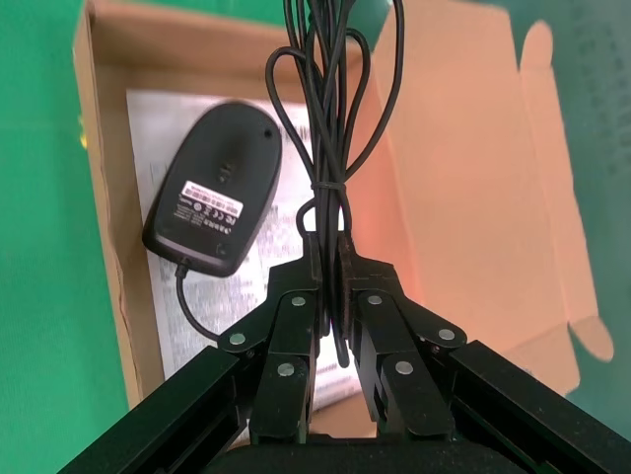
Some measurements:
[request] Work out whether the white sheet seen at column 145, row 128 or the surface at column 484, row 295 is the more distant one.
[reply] The surface at column 484, row 295
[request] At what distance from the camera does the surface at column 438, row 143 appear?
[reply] 30.3cm
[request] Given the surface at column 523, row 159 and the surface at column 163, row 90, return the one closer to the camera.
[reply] The surface at column 163, row 90
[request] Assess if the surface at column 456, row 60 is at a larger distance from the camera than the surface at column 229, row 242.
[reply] Yes
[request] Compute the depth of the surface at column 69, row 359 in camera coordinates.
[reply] 21.1cm
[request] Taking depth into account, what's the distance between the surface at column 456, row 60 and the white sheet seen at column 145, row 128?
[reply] 22.7cm
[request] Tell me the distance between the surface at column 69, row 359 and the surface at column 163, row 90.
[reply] 16.0cm
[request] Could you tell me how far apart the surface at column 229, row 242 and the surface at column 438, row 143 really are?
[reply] 16.3cm
